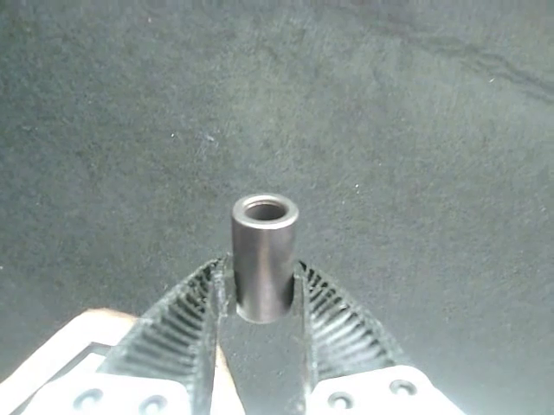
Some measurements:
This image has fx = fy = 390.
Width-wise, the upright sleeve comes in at 2 cm.
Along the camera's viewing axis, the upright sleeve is 11 cm out.
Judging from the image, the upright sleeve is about 4 cm long.
